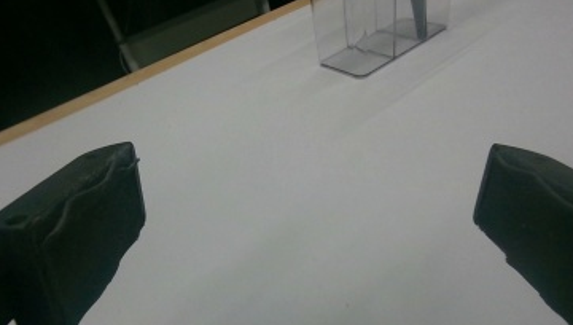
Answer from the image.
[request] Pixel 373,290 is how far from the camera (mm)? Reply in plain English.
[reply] Pixel 373,290 is at a depth of 155mm.
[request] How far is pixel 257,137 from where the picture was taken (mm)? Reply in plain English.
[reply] Pixel 257,137 lies at roughly 268mm from the camera.
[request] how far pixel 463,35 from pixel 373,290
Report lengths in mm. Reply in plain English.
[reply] From pixel 463,35 to pixel 373,290 it is 286mm.
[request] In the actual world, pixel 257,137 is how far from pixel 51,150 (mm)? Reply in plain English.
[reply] Pixel 257,137 and pixel 51,150 sit about 199mm from each other.
